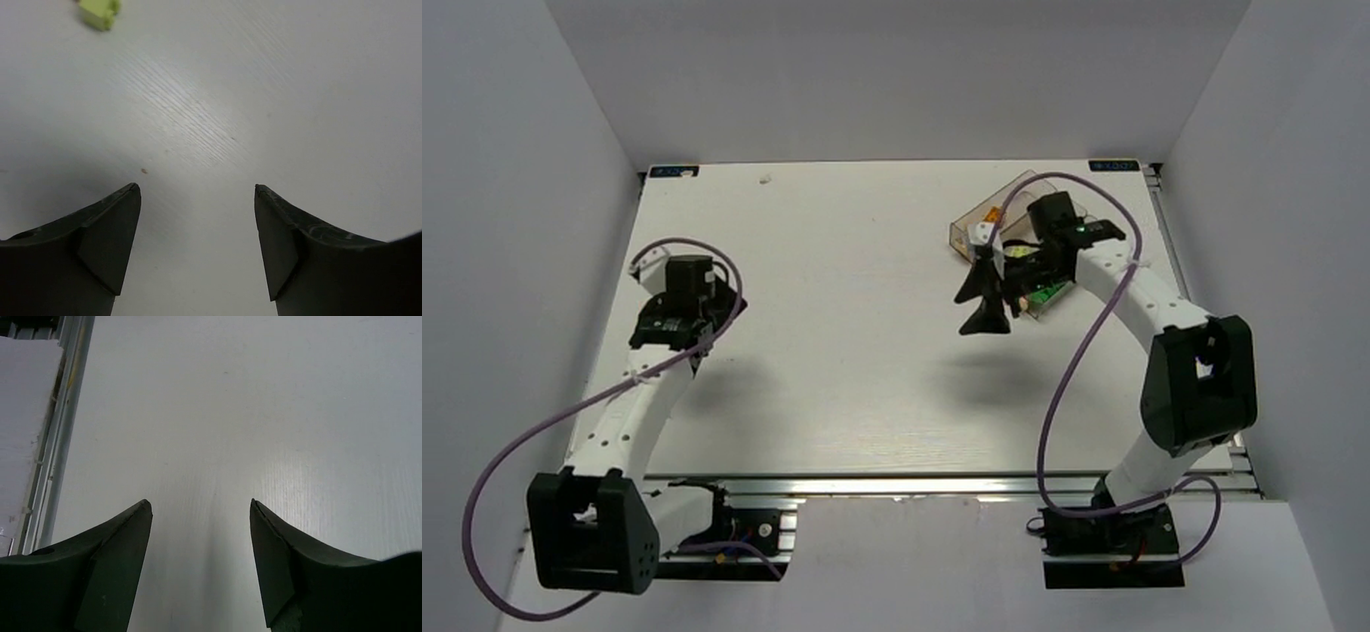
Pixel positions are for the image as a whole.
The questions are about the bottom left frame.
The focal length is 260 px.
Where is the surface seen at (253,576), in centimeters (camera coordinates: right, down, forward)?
(4.5, 10.7, 27.8)

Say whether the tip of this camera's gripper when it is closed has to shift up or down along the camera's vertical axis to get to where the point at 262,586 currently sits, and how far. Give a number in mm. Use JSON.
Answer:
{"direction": "down", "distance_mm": 33}

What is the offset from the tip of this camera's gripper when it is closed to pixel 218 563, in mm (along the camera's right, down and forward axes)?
(15, 78, 136)

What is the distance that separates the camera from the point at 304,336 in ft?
1.13

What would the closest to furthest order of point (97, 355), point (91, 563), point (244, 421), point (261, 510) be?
point (91, 563), point (261, 510), point (244, 421), point (97, 355)

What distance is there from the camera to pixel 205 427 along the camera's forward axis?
327 mm

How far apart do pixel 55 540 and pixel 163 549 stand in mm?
137

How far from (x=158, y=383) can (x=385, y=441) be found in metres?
0.29

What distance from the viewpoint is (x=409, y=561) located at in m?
0.04

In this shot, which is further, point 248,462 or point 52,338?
point 52,338

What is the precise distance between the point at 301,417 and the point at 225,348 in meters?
0.14

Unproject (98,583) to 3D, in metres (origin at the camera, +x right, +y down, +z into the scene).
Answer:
(-0.036, 0.034, 0.081)

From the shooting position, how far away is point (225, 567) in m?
0.28

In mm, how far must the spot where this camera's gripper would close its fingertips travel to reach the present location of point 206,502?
154

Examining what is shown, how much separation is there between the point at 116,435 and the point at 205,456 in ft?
0.40

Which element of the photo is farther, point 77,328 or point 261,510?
point 77,328

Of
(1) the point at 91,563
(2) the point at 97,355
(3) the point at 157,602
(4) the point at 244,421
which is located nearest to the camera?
(1) the point at 91,563

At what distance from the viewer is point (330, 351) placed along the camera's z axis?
33.5 cm

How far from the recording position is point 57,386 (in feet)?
1.22

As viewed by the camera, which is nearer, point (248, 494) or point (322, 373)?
point (248, 494)

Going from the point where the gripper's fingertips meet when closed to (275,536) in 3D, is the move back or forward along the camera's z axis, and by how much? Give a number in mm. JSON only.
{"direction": "back", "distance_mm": 56}

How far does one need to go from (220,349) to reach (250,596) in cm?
31.4

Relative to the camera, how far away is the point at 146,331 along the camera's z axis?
374mm

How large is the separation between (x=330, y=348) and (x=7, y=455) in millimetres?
452

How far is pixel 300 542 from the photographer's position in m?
0.09

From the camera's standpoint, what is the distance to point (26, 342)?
1.269ft

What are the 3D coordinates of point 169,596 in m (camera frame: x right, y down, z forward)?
(-0.045, 0.131, 0.282)
